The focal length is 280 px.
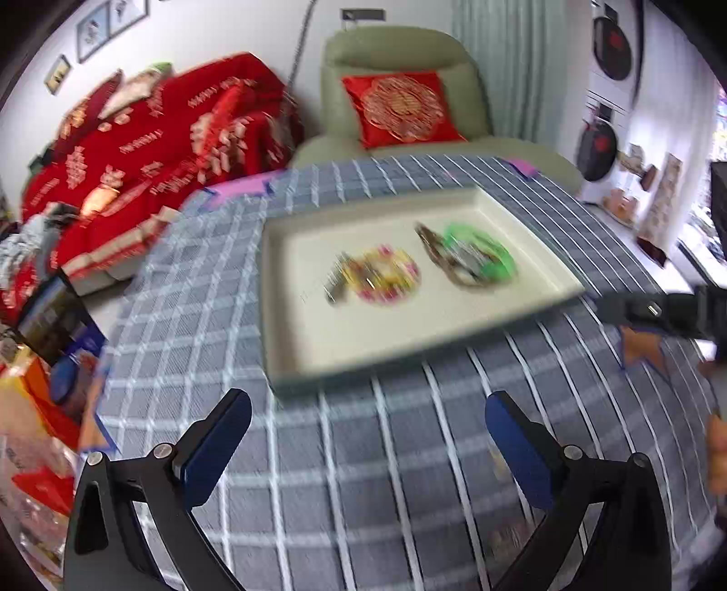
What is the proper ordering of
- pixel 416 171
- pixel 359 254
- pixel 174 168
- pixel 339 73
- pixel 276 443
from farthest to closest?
pixel 339 73
pixel 174 168
pixel 416 171
pixel 359 254
pixel 276 443

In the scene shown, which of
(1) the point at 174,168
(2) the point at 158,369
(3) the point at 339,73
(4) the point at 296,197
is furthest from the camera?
(3) the point at 339,73

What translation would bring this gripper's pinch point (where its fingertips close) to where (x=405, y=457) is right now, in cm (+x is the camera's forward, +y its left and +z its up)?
(4.2, -2.6, -6.5)

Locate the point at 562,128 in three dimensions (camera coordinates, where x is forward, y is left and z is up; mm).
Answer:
(764, -818, 762)

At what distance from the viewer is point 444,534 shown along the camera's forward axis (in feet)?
0.440

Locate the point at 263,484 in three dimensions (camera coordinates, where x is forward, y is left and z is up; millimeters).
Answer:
(160, 73, -121)

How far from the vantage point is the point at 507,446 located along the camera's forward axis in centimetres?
8.1

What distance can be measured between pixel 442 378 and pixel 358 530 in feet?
0.422

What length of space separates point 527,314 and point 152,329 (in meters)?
0.396

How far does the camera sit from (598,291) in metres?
0.258

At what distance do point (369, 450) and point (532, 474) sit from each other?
0.434 feet

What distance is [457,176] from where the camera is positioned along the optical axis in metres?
0.452

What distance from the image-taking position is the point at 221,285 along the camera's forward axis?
0.969ft

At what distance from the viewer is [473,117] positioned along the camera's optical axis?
0.871 meters

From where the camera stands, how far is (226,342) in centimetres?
24.3

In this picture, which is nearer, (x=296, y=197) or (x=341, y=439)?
(x=341, y=439)

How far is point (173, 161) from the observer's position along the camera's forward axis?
0.664 metres

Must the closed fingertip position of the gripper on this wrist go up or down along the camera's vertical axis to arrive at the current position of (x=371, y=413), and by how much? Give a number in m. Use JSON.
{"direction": "down", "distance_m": 0.039}

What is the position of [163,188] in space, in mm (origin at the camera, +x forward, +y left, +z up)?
(675, 664, 400)

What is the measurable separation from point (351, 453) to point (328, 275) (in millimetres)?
180

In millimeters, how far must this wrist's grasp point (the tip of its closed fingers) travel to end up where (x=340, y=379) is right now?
80

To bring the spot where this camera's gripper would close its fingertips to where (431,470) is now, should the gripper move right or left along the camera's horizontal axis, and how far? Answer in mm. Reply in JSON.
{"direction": "right", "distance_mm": 44}

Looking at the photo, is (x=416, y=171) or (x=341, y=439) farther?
(x=416, y=171)

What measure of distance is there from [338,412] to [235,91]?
2.900ft

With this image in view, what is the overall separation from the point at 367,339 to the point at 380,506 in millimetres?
136

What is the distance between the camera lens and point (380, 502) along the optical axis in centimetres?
15.3

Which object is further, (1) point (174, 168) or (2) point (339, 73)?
(2) point (339, 73)
